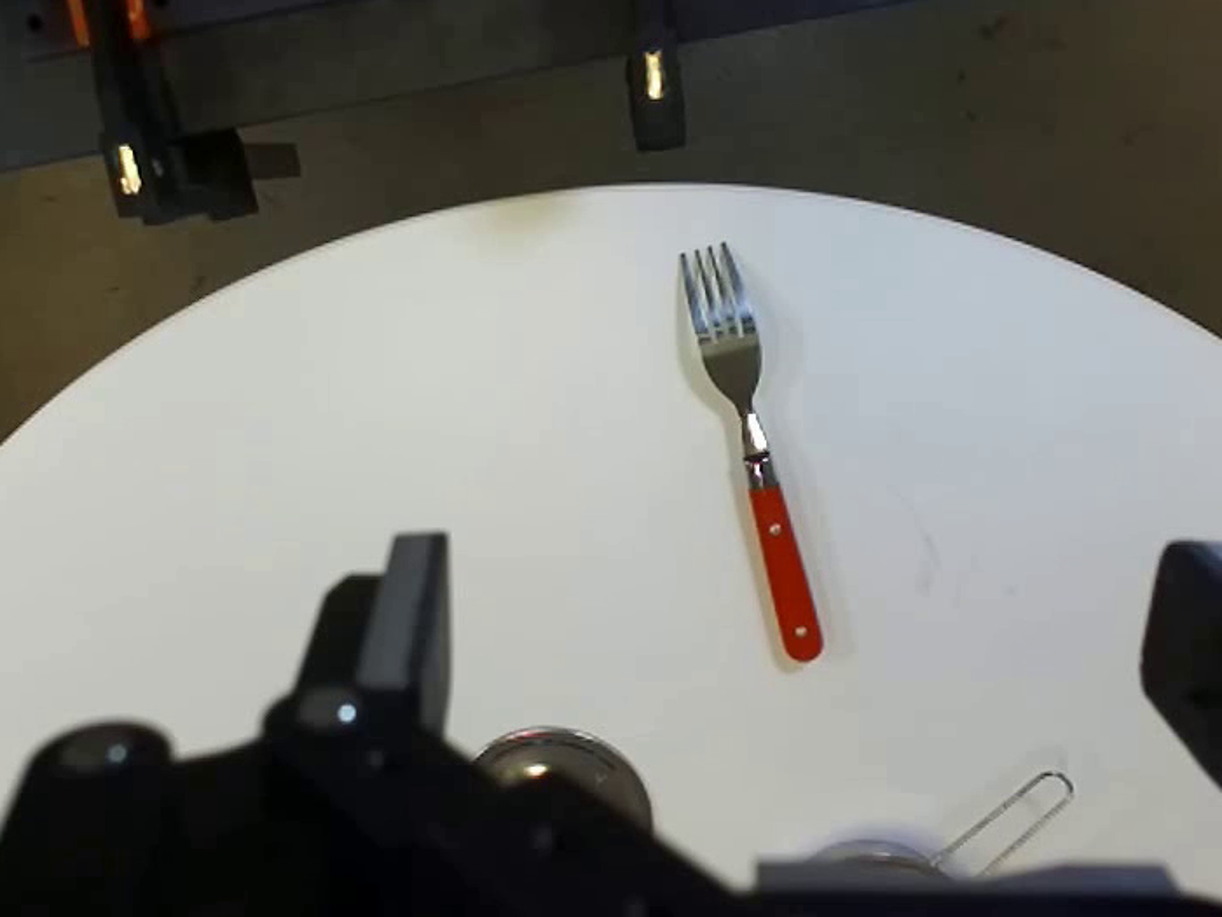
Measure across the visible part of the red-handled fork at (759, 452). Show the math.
True size: about 18.9 cm
Opposite edges: (703, 251), (817, 654)
Apparent size = sqrt((817 - 703)^2 + (654 - 251)^2) = 419 px
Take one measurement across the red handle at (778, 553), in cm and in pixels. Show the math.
True size: about 8.5 cm
Opposite edges: (761, 487), (808, 661)
Apparent size = sqrt((808 - 761)^2 + (661 - 487)^2) = 180 px
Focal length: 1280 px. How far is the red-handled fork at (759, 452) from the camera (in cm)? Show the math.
Distance = focal length * true size / apparent size = 1280 * 18.9 / 419 = 57.7 cm
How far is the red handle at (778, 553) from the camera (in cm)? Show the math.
Distance = focal length * true size / apparent size = 1280 * 8.5 / 180 = 60.4 cm
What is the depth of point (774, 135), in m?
1.287
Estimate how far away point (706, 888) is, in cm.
8.8
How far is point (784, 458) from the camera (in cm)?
57.9
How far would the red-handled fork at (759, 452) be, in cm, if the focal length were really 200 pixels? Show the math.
Distance = focal length * true size / apparent size = 200 * 18.9 / 419 = 9.0 cm
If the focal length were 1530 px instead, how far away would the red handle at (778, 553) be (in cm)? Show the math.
Distance = focal length * true size / apparent size = 1530 * 8.5 / 180 = 72.2 cm
